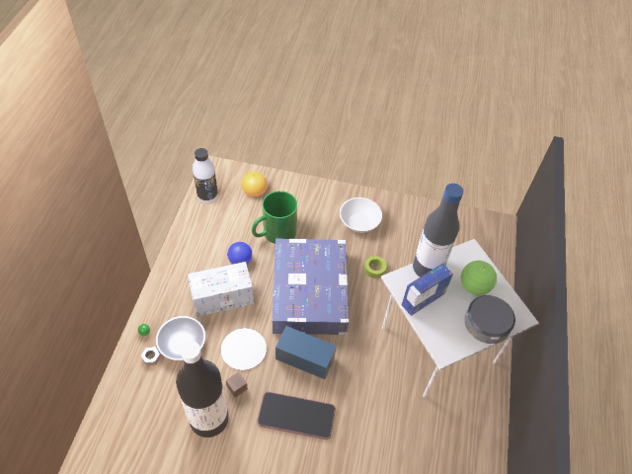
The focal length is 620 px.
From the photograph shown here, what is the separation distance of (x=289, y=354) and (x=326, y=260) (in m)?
0.237

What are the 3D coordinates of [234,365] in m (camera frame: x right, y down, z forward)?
(-0.167, 0.264, 1.273)

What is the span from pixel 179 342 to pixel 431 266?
546 mm

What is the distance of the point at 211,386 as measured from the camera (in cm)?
103.9

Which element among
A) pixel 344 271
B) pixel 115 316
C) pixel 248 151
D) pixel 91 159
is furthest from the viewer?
pixel 248 151

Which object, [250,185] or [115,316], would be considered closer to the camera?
[250,185]

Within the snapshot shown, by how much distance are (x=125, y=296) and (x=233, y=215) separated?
70.5cm

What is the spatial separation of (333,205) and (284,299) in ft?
1.075

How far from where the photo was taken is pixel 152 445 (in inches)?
46.26

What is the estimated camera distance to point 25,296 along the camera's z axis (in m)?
1.420

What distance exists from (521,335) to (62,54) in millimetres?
1154

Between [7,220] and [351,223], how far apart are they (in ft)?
2.480

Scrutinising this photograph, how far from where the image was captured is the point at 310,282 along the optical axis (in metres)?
1.336

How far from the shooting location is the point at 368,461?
117.5cm

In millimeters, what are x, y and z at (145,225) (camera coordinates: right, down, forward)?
(-659, -44, 2406)

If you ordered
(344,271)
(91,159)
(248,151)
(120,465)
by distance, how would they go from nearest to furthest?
(120,465) < (344,271) < (91,159) < (248,151)

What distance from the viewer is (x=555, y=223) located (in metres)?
1.195

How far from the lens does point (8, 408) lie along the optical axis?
1446 mm

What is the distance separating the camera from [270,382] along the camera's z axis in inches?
49.57

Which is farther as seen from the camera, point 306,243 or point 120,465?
point 306,243

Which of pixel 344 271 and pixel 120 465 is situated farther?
pixel 344 271

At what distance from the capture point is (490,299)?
3.706 feet

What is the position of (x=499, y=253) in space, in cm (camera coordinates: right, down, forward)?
(43.4, 3.9, 147.3)
